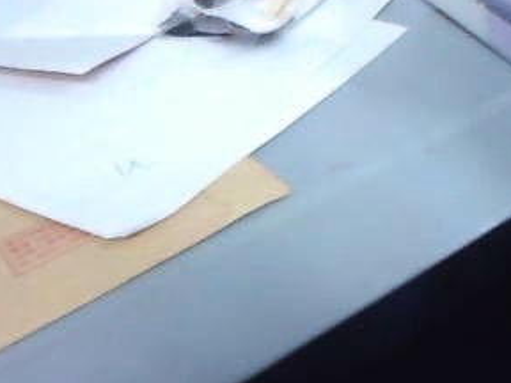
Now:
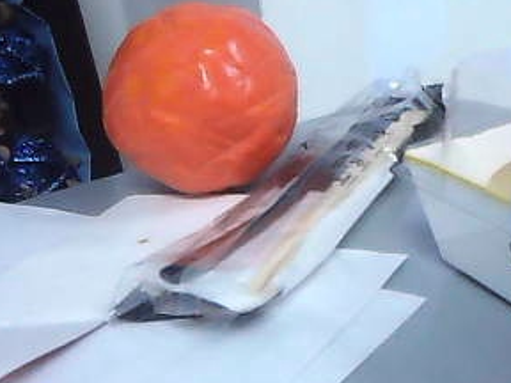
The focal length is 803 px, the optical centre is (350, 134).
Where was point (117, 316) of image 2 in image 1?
[164, 31]
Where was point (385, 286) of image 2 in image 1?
[376, 17]
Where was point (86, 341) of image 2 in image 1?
[142, 49]
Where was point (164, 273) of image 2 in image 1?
[198, 0]
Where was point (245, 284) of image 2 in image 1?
[264, 11]
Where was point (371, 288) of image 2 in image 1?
[365, 18]
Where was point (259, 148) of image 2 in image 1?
out of view
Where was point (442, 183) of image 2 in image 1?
out of view
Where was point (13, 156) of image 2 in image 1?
out of view
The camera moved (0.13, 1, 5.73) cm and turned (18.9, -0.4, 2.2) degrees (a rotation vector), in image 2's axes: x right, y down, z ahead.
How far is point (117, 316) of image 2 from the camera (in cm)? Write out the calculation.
Same point in image 1: (164, 31)
Lens distortion: small
Without the rotation = (164, 31) rotated by (-18.9, 0.4, -2.2) degrees = (169, 306)
Shift in x = 169 - 117 = 52 px
Pixels from centre = 169 - 350 = -181 px
Depth = (focal length · move right - pixels from centre · move ahead) / shift = (803 · 0.13 - (-181) · 5.73) / 52 = (104.39 - (-1037.13)) / 52 = 1141.52 / 52 = 22.0 cm
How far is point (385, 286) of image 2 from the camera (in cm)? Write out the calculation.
Same point in image 1: (376, 17)
Lens distortion: small
Without the rotation = (376, 17) rotated by (-18.9, 0.4, -2.2) degrees = (382, 283)
Shift in x = 382 - 385 = -3 px, too small to triangulate
Estimated depth ≈ 23.5 cm
